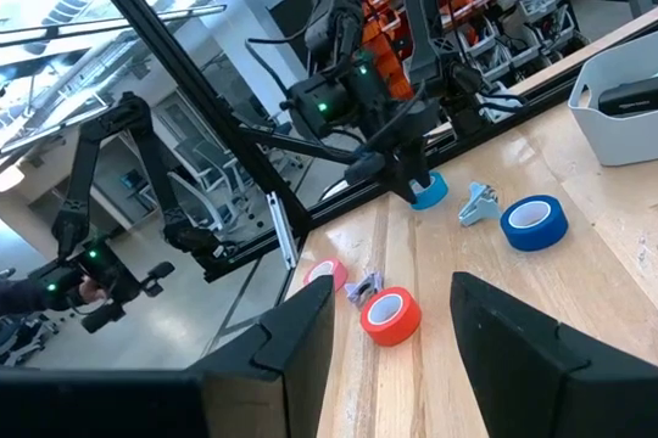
With the blue tape roll at pixel (535, 224) as the fixed target, is the red roll at pixel (391, 314) moved down or up in the image?
=> up
Determine whether a 12 centimeters forward translation of the gripper moves the fingertips beyond the point level with the blue tape roll at pixel (535, 224).
=> no
Is the blue tape roll at pixel (535, 224) horizontally offset to the right of the gripper?
=> yes
Left or right: which way does the red roll at pixel (391, 314) travel to reach the blue tape roll at pixel (535, 224) in this shot?
=> right
